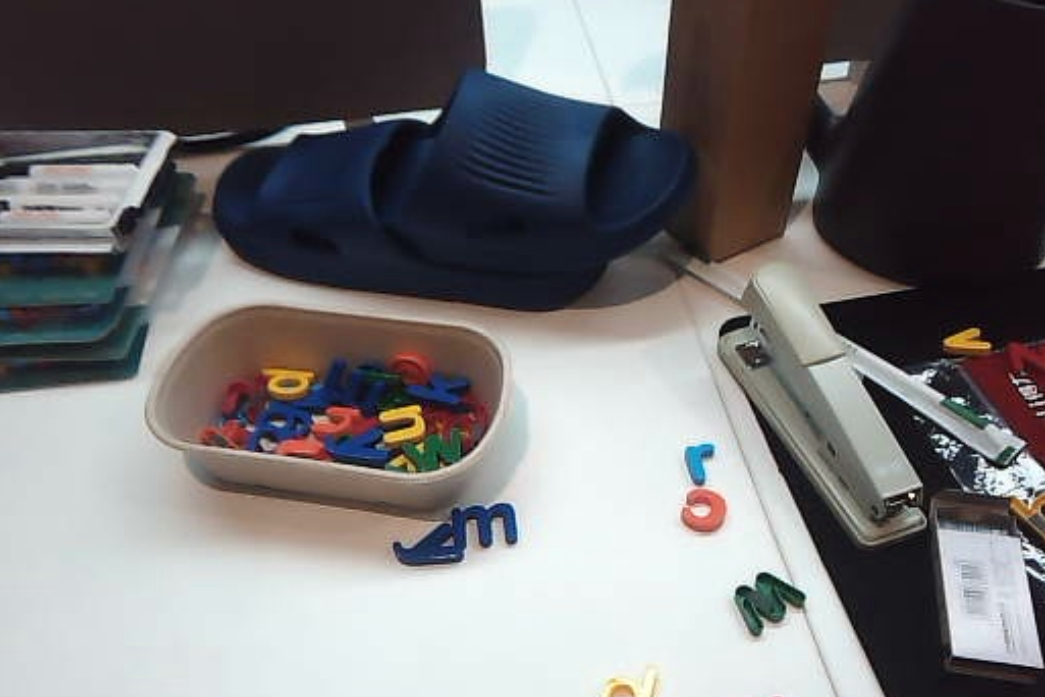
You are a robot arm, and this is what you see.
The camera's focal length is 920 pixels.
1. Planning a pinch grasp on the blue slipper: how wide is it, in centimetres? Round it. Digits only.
13
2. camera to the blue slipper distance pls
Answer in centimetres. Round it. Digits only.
54
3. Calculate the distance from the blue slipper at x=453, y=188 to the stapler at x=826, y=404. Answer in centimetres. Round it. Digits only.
24
